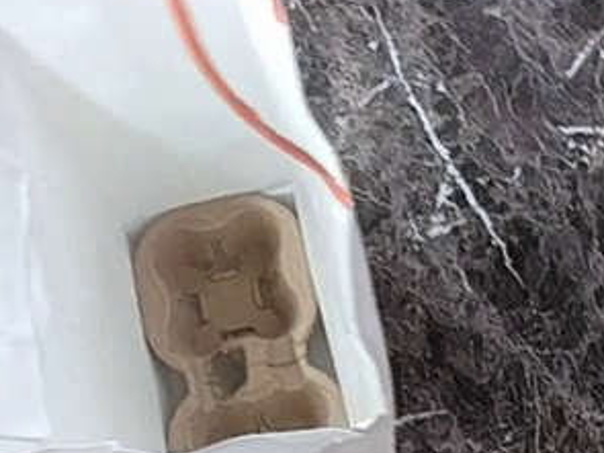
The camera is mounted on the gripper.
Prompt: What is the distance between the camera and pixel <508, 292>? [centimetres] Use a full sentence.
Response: The camera is separated from pixel <508, 292> by 43.7 centimetres.

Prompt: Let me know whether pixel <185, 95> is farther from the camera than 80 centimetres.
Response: no

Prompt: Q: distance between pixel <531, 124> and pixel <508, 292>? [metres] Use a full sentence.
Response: Between pixel <531, 124> and pixel <508, 292>, the distance is 0.137 metres.

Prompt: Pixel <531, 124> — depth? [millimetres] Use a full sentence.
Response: The distance from the camera to pixel <531, 124> is 497 millimetres.

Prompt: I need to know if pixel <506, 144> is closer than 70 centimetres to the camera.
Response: yes

